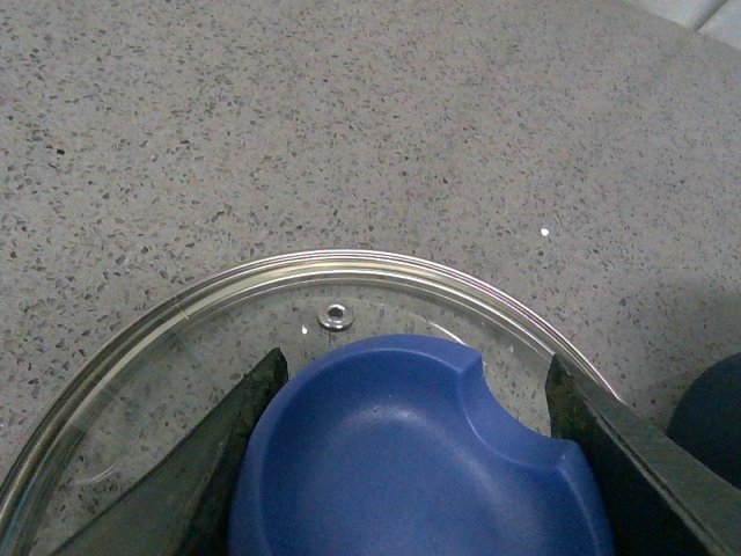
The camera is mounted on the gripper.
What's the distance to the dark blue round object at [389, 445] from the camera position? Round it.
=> In this image, the depth of the dark blue round object at [389, 445] is roughly 8 cm.
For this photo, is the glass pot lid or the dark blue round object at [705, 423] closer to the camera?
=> Of the glass pot lid and the dark blue round object at [705, 423], the camera is closer to the glass pot lid.
